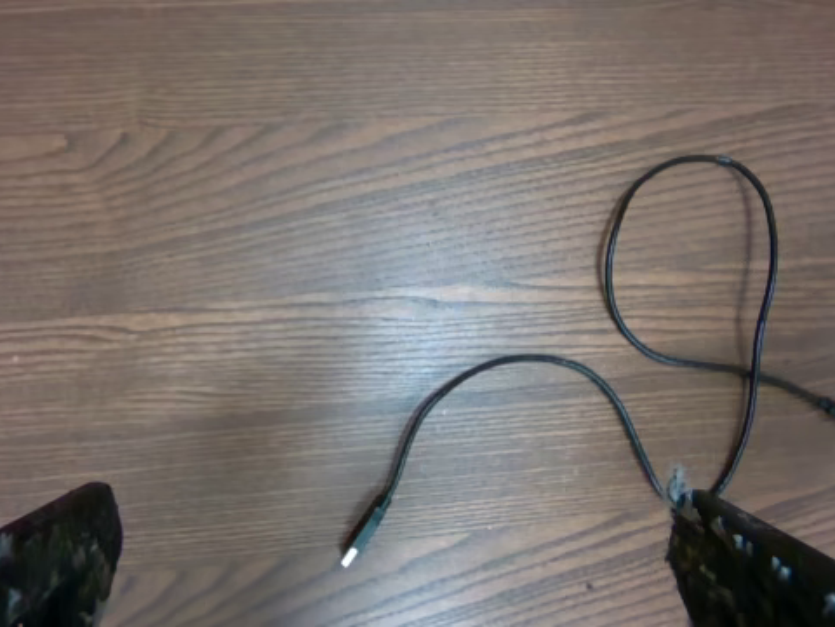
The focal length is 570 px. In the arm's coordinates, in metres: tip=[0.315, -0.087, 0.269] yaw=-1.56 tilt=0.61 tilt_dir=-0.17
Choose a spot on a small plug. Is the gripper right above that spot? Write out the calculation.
Small plug: pixel (373, 516)
Spot straight below the gripper: (345, 426)
Error right in the image ≈ 0.018 m
Error up in the image ≈ -0.056 m
Image right, in the arm's axes = (cos(yaw), sin(yaw)) = (cos(-1.56), sin(-1.56)) = (0.011, -1.000)
Image up, in the arm's axes = (-sin(yaw), cos(yaw)) = (1.000, 0.011)
Move = error right * image right + error up * image up = 0.018 * (0.011, -1.000) + (-0.056) * (1.000, 0.011) = (-0.056, -0.019) m
Goal = tip + move = (0.315, -0.087) + (-0.056, -0.019) = (0.259, -0.106) m
Distance to move = sqrt((-0.056)^2 + (-0.019)^2) = 0.059 m
Lined up (within 0.02 m)? 0.059 >= 0.02, so no
